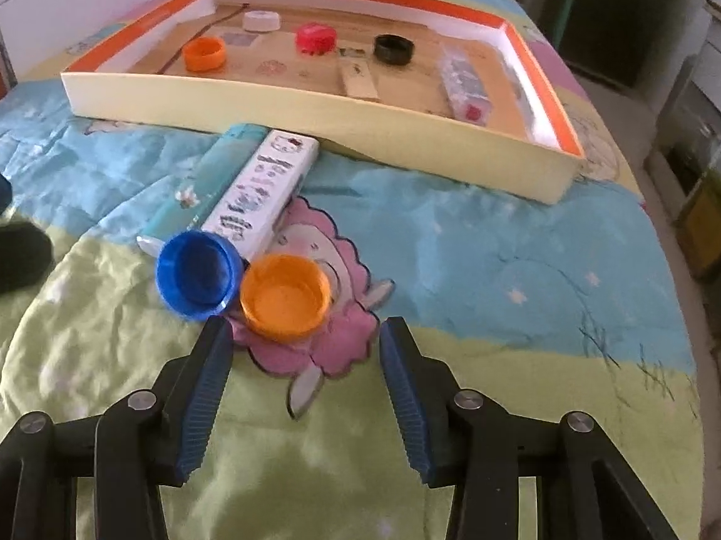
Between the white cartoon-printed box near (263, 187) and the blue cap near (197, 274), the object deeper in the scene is the white cartoon-printed box.
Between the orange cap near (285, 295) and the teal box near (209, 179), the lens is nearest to the orange cap.
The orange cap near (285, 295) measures 3.1 centimetres across.
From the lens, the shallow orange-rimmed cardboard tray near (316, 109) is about 17.4 centimetres away.
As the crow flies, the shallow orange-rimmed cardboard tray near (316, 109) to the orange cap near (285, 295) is 8.9 centimetres.
